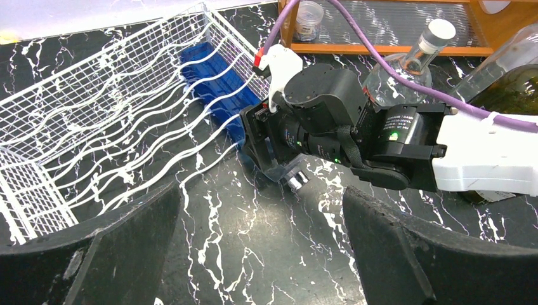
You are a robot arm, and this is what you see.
How much does the wrist need to advance for the fingertips to be even with the bottle near (515, 89)?
[A] 21.6 centimetres
[B] 35.7 centimetres
A
For alignment with the bottle near (515, 89), what lateral step should the arm take?
[A] right 33.7 centimetres
[B] left 33.7 centimetres
A
